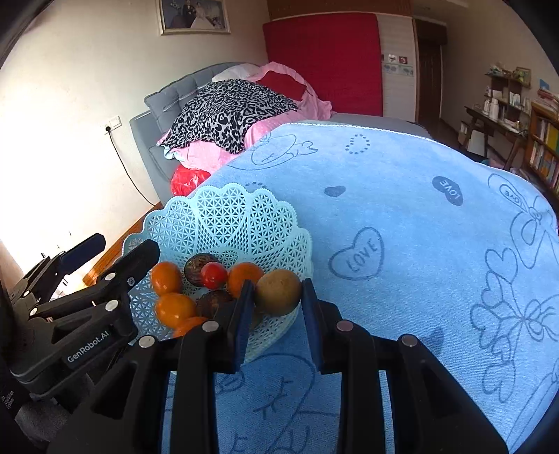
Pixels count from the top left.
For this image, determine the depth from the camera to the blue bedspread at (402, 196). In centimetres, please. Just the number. 28.6
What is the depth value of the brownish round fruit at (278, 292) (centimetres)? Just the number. 10.9
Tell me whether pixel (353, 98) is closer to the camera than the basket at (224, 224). No.
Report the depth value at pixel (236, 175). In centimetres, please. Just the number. 37.9
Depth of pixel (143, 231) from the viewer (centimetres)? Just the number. 22.9
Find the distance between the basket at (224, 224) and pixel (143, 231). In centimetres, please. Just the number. 10.6
